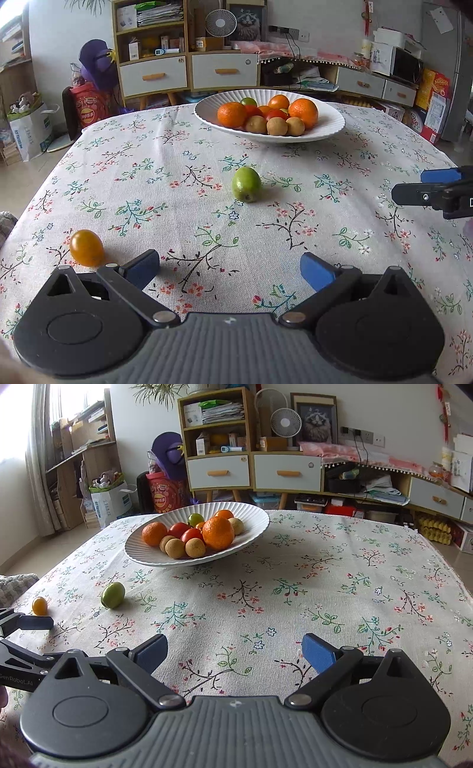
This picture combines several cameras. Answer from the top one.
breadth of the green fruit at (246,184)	2.7 cm
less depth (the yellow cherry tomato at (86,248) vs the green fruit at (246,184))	the yellow cherry tomato
